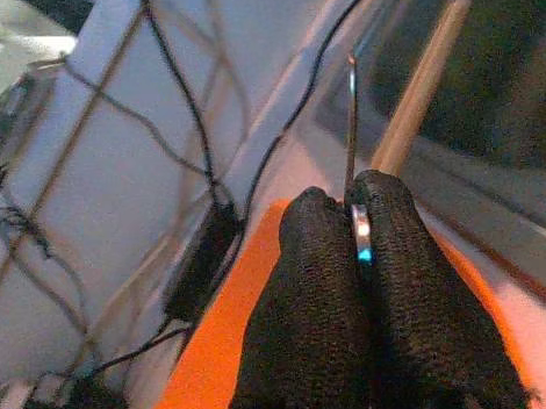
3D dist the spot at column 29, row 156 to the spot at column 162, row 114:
139mm
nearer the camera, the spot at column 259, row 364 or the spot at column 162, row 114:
The spot at column 259, row 364
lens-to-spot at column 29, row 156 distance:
493mm
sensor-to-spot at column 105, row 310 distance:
580mm
